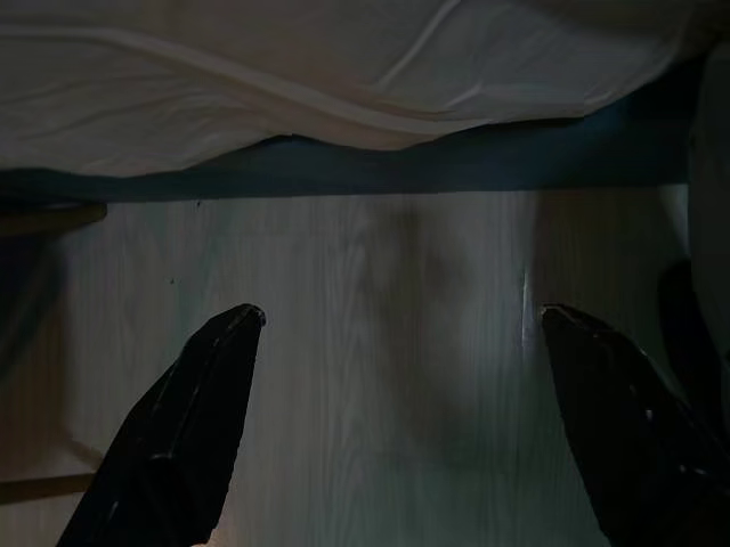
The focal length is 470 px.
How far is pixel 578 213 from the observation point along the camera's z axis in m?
0.477

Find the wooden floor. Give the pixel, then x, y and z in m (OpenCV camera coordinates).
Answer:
(376, 410), at (0.009, 0.154, 0.515)

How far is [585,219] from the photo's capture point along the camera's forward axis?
1.558 feet

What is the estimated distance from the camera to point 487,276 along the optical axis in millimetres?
497

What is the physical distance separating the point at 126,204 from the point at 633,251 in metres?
0.601

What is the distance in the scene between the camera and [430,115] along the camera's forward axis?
8.83 inches

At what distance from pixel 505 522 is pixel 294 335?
298 millimetres

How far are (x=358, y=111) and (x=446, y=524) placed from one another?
44.0cm

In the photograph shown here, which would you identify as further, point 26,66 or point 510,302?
point 510,302

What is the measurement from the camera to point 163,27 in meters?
0.178

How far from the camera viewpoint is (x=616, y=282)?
464 millimetres

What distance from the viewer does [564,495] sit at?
46.2 centimetres

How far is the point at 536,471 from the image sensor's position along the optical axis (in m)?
0.470

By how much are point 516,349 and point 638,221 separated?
0.575 feet

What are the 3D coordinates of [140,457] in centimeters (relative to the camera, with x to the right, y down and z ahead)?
(-3.3, 2.7, 6.6)

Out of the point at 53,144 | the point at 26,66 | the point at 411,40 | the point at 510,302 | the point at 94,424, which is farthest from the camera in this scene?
the point at 94,424

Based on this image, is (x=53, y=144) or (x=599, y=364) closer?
(x=599, y=364)

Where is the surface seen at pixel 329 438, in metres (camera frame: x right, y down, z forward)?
(-0.045, 0.188, 0.524)
